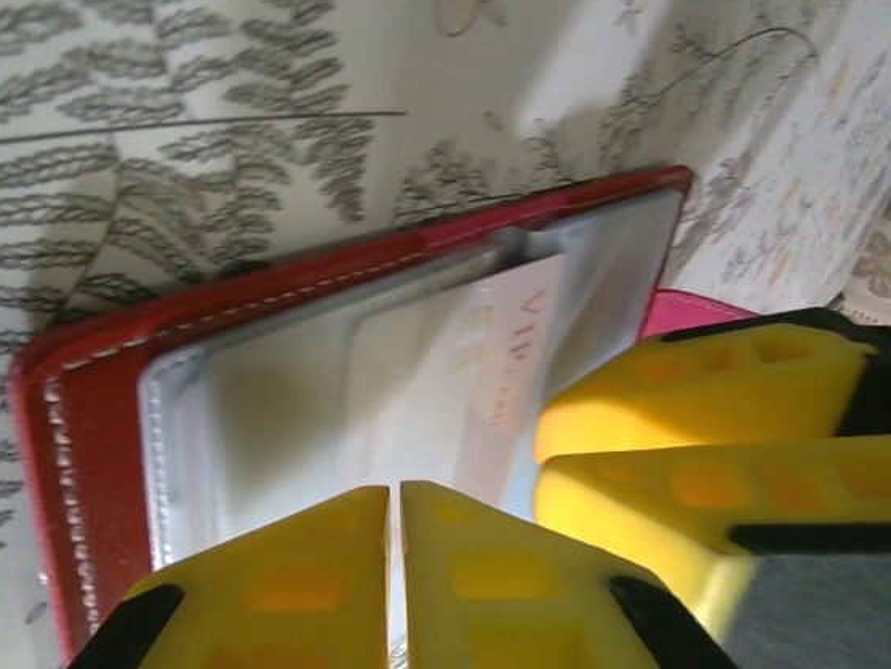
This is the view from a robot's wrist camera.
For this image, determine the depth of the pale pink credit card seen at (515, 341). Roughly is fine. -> Approximately 0.13m.
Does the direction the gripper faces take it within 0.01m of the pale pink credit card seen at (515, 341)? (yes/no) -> no
